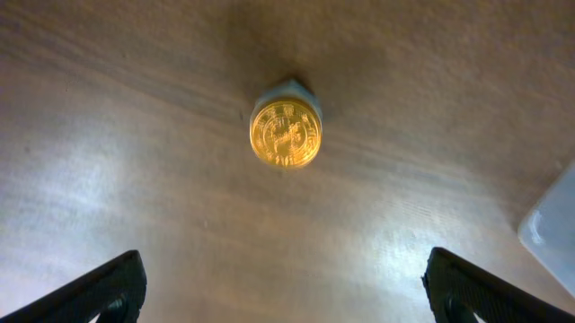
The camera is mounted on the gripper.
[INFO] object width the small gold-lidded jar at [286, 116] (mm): 38
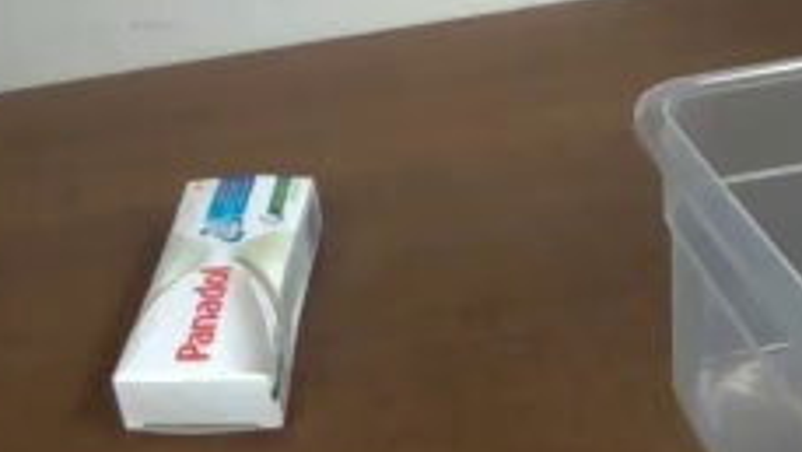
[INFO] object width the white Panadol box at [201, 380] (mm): 50
